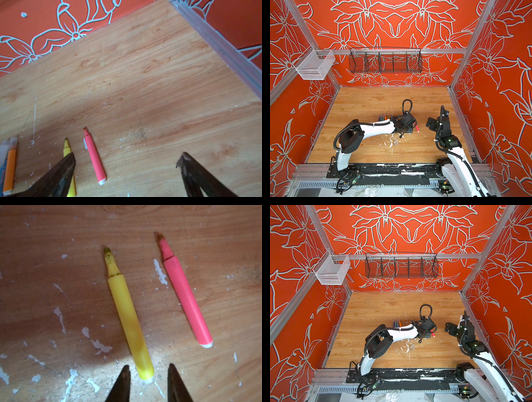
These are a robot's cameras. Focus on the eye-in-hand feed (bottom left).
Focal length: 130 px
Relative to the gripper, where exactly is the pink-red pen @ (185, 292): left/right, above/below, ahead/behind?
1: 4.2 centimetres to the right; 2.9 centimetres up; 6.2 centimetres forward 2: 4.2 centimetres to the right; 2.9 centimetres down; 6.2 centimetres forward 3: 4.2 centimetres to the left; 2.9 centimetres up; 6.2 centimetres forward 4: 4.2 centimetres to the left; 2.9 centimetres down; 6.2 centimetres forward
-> 1
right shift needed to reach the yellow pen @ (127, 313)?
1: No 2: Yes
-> 1
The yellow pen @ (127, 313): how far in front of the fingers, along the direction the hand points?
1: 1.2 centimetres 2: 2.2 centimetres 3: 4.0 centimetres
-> 3
